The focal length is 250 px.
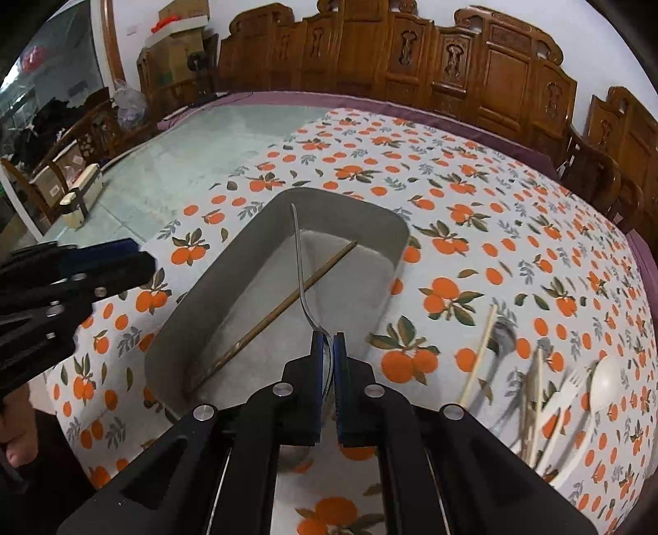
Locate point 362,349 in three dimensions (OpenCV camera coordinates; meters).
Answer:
(0.026, 0.054, 0.184)

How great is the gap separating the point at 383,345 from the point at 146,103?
6.257 feet

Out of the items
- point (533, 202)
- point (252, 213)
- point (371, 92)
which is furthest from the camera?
point (371, 92)

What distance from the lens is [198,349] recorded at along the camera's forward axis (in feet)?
0.60

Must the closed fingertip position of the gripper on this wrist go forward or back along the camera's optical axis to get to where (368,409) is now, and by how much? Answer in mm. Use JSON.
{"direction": "back", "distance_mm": 57}

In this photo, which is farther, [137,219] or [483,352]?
[137,219]

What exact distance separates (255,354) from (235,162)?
33.7cm

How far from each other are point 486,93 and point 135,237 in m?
1.28

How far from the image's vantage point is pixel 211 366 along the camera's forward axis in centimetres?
17.9

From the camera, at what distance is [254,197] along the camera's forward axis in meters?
0.31

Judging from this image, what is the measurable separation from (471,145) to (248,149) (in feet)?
1.50

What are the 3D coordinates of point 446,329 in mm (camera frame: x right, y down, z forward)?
(100, 43, 194)

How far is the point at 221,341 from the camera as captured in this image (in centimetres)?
19.1

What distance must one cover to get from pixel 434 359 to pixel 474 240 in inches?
6.14

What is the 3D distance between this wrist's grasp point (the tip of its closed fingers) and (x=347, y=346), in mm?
63

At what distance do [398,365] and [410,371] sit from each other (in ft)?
0.04

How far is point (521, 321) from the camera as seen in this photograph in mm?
192

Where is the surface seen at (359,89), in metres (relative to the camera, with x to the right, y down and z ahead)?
(0.157, -0.918, 0.984)

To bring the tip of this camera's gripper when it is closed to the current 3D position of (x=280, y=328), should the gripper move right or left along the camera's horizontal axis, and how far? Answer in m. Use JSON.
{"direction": "left", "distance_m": 0.039}

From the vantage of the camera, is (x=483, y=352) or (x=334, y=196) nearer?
(x=483, y=352)

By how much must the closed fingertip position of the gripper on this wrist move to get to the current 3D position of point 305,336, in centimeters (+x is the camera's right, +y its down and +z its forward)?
(-1.8, 1.0, 6.5)

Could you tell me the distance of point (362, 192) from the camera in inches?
12.02

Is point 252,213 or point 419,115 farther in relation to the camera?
point 419,115

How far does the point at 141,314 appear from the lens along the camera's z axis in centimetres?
20.8

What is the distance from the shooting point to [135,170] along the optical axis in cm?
43.2

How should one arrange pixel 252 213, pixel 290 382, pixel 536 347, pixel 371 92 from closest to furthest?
pixel 290 382 < pixel 536 347 < pixel 252 213 < pixel 371 92

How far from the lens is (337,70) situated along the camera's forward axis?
3.167ft
